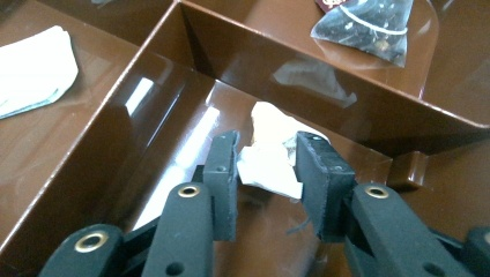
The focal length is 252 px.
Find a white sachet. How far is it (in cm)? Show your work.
Location: (35, 69)
Opposite edges: (23, 41), (44, 105)
Apparent size = sqrt((44 - 23)^2 + (105 - 41)^2) = 67 px
True size: about 3.7 cm
Distance = focal length * true size / apparent size = 252 * 3.7 / 67 = 13.9 cm
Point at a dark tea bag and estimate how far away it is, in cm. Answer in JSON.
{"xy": [369, 29], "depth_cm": 13.2}
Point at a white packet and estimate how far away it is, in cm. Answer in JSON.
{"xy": [268, 167], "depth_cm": 8.5}
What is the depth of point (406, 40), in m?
0.139
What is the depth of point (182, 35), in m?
0.107
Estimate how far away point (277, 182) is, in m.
0.085
